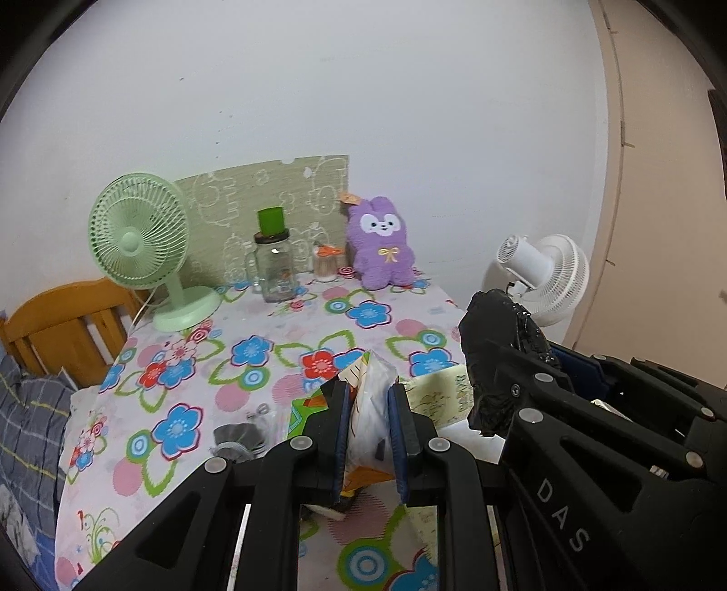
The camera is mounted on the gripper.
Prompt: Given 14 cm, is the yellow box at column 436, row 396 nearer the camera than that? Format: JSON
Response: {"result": false}

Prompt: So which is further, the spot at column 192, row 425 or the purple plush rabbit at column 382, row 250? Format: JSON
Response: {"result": "purple plush rabbit at column 382, row 250"}

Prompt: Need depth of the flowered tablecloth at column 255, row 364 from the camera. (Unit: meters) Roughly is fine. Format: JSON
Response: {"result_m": 0.40}

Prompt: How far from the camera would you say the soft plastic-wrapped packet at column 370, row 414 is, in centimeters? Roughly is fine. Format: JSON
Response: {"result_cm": 10}

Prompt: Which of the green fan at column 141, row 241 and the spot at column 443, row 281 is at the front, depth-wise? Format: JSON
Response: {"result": "green fan at column 141, row 241"}

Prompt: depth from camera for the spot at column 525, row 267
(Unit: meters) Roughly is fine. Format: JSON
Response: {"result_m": 0.65}

